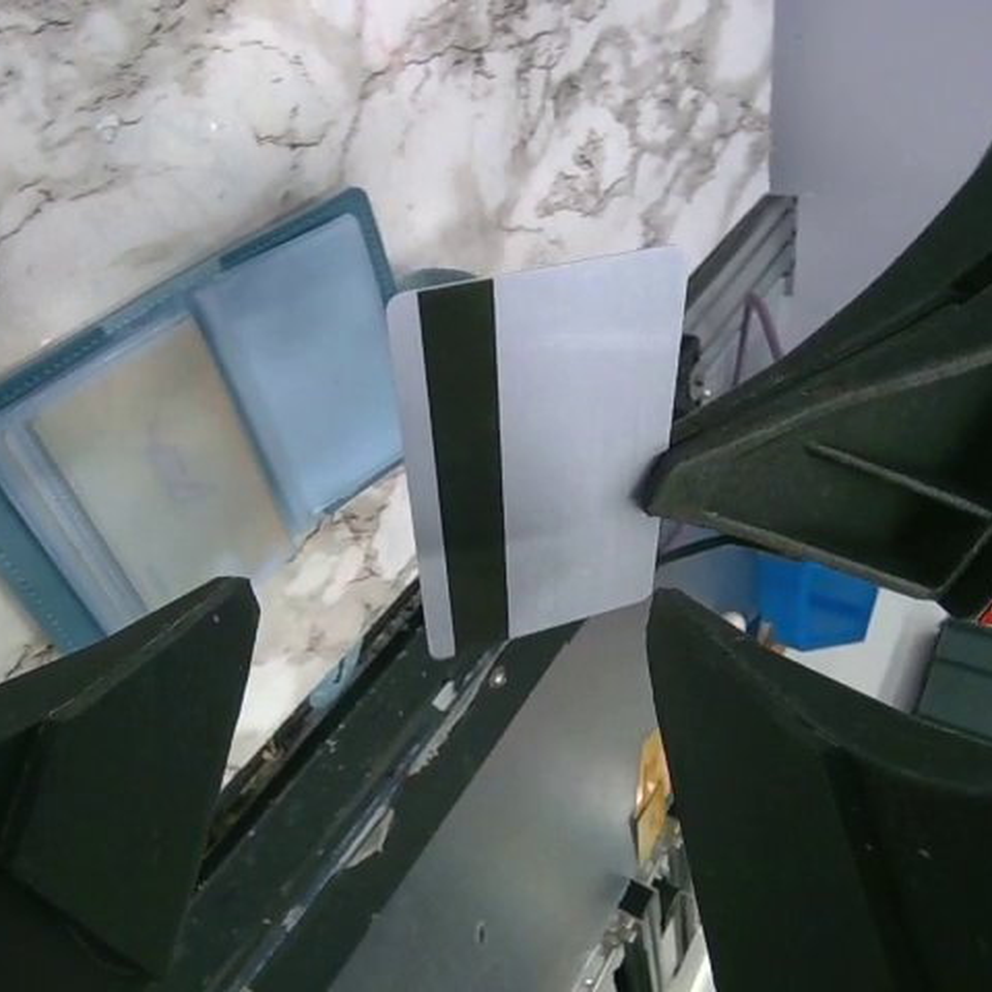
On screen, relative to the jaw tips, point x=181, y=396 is higher.
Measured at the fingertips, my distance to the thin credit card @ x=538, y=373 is 0.046 metres.
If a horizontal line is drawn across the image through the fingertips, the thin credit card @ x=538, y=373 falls above it.
